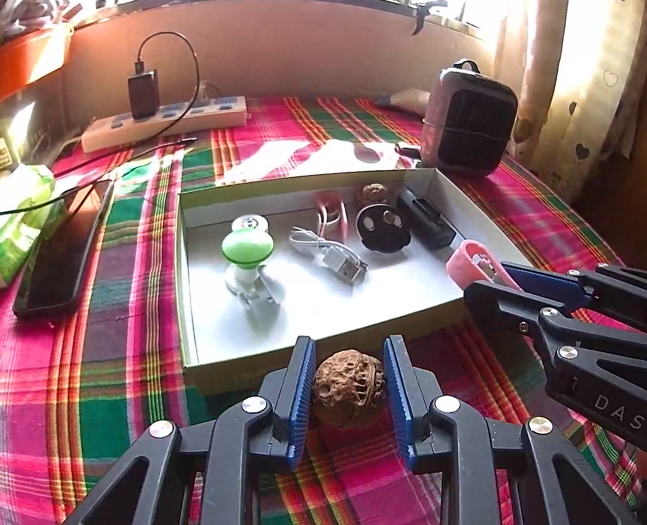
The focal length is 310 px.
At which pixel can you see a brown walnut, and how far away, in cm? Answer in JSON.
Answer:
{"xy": [348, 387], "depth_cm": 9.7}

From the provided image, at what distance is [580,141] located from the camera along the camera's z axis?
24.82 inches

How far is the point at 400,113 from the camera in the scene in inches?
20.42

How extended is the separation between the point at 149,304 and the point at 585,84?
1.036 m

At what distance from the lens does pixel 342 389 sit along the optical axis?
0.316 feet

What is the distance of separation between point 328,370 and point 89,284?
0.671ft

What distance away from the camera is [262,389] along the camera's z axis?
0.290ft

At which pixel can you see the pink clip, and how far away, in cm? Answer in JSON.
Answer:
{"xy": [471, 262], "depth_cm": 14.3}

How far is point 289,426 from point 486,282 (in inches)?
4.46

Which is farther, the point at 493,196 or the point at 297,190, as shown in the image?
the point at 493,196

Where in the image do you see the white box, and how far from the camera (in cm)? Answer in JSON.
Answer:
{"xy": [258, 367], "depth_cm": 14.2}

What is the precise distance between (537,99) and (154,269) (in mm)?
612

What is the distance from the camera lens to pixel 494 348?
0.191m

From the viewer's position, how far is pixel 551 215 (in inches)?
13.43

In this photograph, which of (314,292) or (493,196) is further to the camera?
(493,196)

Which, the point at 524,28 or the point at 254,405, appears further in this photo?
the point at 524,28

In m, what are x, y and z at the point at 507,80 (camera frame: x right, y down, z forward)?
(0.355, -0.366, 0.460)

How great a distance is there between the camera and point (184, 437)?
6.8 cm

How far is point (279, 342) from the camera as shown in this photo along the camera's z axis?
0.180 meters

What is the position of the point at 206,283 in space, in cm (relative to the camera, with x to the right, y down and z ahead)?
(-8.1, 1.4, 20.4)
